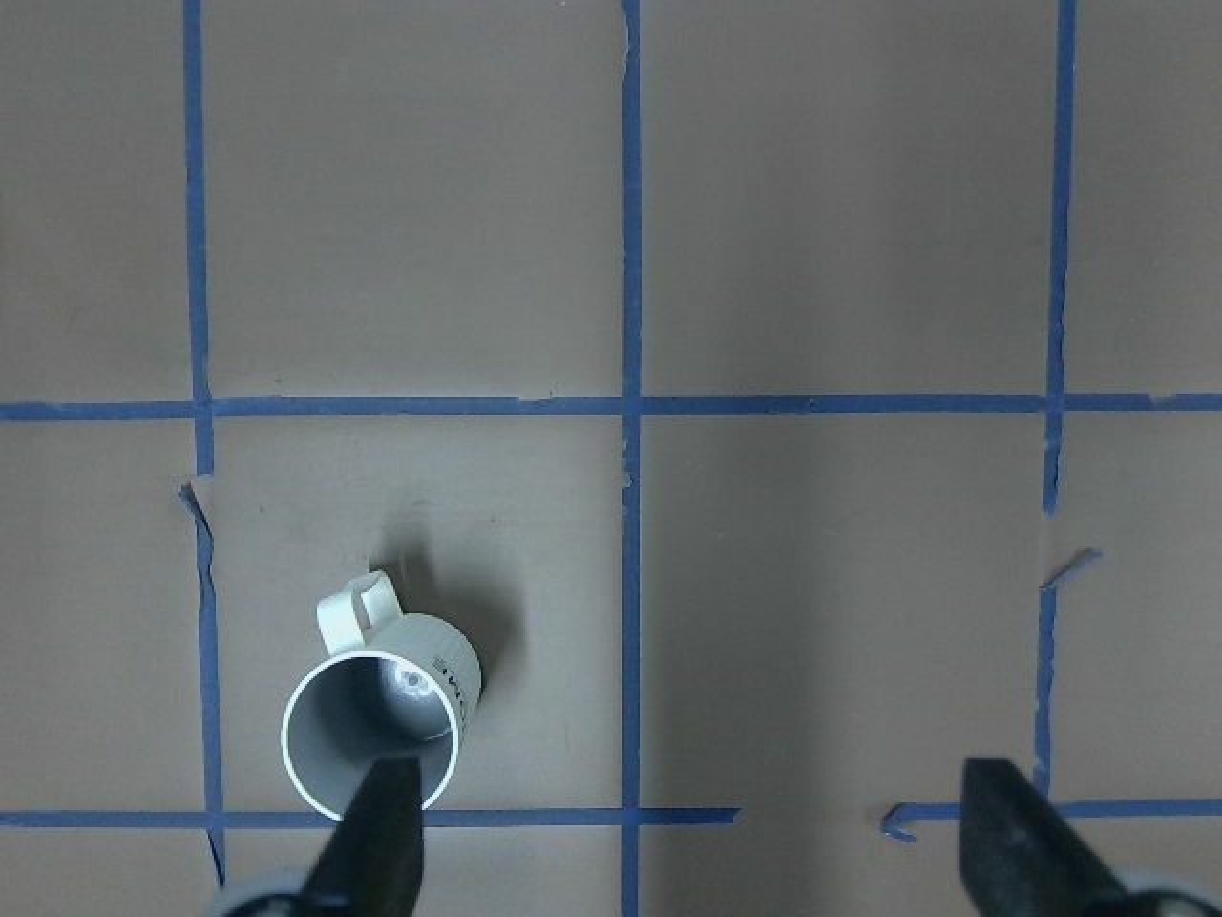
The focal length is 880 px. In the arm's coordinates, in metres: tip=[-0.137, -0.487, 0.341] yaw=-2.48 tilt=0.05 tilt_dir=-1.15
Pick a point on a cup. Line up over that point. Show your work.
Cup: pixel (396, 688)
Going straight down, the gripper lands at: (631, 528)
Offset right in the image ≈ -0.135 m
Offset up in the image ≈ -0.091 m
Image right, in the arm's axes = (cos(yaw), sin(yaw)) = (cos(-2.48), sin(-2.48)) = (-0.789, -0.614)
Image up, in the arm's axes = (-sin(yaw), cos(yaw)) = (0.614, -0.789)
Move = offset right * image right + offset up * image up = -0.135 * (-0.789, -0.614) + (-0.091) * (0.614, -0.789) = (0.051, 0.155) m
Goal = tip + move = (-0.137, -0.487) + (0.051, 0.155) = (-0.086, -0.332) m
Length of the move = sqrt(0.051^2 + 0.155^2) = 0.163 m
Lined up to begin with (within 0.02 m)? 0.163 >= 0.02, so no
